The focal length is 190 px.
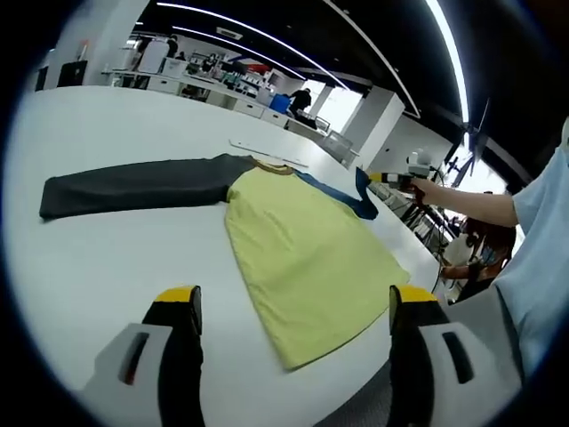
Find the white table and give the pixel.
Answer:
[107,258]

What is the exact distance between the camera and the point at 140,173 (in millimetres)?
210

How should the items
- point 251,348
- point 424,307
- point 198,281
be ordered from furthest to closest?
point 198,281
point 251,348
point 424,307

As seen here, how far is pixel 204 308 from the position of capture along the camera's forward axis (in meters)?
0.14

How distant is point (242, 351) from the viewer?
12.0 cm

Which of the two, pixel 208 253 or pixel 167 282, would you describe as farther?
pixel 208 253

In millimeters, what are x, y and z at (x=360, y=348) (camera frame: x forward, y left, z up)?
(167, -80, -167)

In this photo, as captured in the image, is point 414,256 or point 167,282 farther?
point 414,256

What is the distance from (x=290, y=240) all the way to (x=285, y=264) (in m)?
0.05

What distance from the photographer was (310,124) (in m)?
2.85

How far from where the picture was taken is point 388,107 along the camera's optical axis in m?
3.60

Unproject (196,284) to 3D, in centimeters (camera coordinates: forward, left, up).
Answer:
(15.1, 9.2, -7.3)

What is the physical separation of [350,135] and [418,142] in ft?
6.45

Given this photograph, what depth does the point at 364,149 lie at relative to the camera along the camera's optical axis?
414.7 centimetres

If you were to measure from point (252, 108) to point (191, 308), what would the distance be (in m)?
2.51

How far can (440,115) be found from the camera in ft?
9.80

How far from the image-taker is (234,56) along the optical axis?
4643mm

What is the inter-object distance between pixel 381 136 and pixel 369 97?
109.9cm
